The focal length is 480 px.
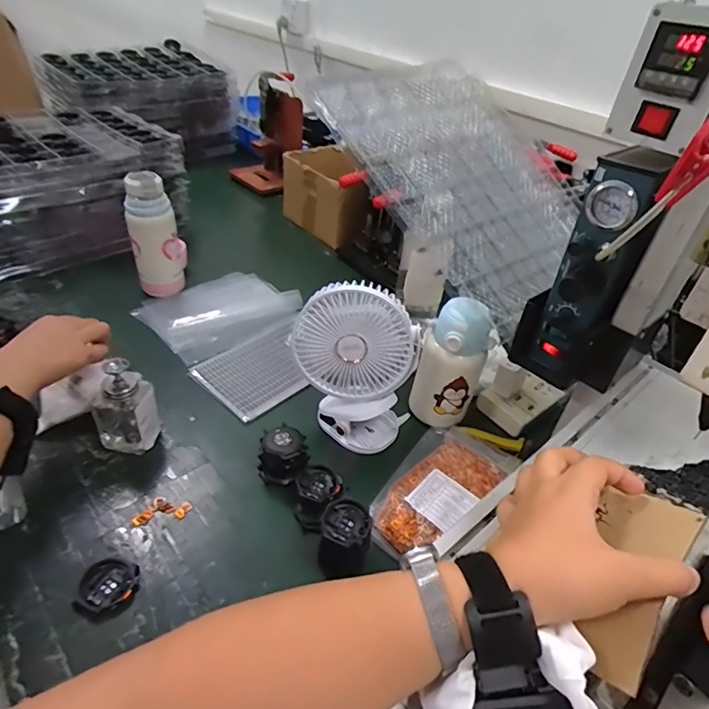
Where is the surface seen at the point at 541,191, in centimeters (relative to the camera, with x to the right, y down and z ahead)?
(30.2, -26.3, 77.9)

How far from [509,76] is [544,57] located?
0.324 feet

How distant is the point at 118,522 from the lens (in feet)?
1.677

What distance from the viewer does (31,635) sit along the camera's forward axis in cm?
42.2

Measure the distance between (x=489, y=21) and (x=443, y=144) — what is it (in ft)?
2.429

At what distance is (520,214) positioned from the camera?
0.725 meters

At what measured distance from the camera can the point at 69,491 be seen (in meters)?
0.526

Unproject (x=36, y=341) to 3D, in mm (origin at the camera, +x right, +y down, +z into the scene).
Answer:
(-330, -13, 500)

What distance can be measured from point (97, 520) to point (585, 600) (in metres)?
0.468

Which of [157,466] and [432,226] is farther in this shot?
[432,226]

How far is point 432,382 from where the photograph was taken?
2.093 feet

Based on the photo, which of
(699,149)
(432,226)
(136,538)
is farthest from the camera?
(432,226)

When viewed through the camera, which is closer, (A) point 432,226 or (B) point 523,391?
(A) point 432,226

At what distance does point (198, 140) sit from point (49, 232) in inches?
25.41

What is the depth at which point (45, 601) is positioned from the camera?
44.4cm

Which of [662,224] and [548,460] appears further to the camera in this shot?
[662,224]

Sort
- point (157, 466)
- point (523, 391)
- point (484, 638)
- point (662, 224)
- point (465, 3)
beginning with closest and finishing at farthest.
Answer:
point (484, 638), point (662, 224), point (157, 466), point (523, 391), point (465, 3)

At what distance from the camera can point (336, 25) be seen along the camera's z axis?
55.97 inches

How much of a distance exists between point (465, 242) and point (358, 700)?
53.3cm

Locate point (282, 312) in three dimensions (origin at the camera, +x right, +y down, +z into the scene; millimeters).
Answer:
(-123, -72, 822)

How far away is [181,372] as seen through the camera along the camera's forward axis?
0.691 metres

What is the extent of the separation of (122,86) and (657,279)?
1.399m

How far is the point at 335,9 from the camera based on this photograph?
1.382m
